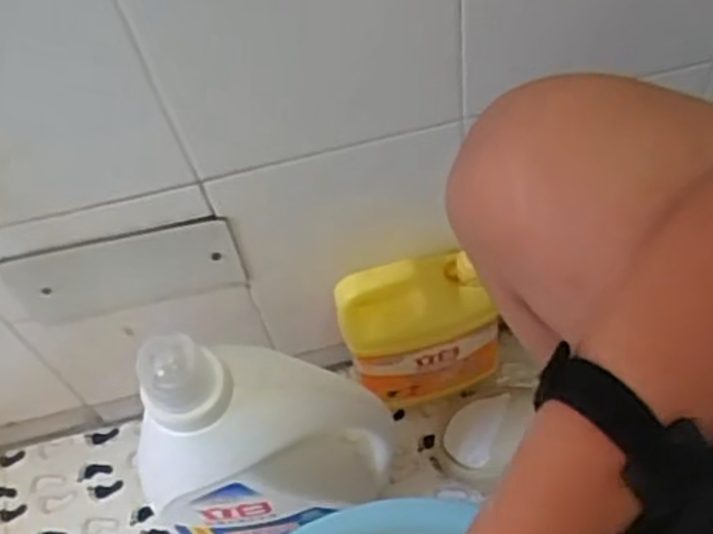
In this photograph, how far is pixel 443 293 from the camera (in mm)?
776

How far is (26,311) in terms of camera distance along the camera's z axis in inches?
29.77

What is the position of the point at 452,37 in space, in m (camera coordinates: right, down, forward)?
(0.068, -0.161, 0.622)

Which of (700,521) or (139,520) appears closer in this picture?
(700,521)

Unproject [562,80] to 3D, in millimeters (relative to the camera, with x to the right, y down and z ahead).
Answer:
(106, -96, 450)

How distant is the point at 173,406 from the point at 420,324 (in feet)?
0.849

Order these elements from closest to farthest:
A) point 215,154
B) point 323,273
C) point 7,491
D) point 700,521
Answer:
point 700,521 < point 215,154 < point 323,273 < point 7,491

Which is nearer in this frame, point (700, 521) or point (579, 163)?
point (700, 521)

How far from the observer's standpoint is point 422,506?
0.597 m

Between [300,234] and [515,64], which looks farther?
[300,234]

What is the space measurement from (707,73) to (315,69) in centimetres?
31.5

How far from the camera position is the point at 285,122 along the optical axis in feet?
2.113

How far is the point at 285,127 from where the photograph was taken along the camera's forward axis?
64.7cm

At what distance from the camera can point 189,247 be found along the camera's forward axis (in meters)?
0.729

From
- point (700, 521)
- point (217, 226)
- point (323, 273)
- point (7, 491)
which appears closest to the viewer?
point (700, 521)

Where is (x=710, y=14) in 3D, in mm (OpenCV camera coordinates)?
(261, -186, 639)

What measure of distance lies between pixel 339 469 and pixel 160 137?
31.7 centimetres

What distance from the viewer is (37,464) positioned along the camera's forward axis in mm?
943

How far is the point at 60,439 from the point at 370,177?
1.587ft

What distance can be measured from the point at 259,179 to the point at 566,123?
0.307 metres

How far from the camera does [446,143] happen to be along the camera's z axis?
0.698 meters

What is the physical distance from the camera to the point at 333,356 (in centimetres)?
93.3

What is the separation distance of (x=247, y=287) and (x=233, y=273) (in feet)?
0.099
